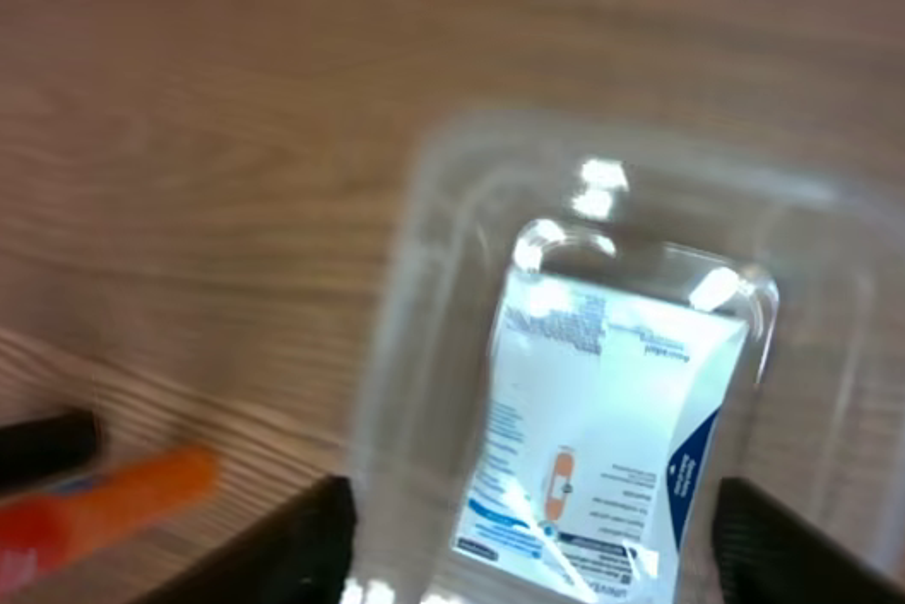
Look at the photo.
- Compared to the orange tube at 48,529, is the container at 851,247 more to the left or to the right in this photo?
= right
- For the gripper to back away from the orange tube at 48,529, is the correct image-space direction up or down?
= up
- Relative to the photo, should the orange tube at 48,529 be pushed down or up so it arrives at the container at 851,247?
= up
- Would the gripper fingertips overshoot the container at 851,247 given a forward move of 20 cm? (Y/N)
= Y.
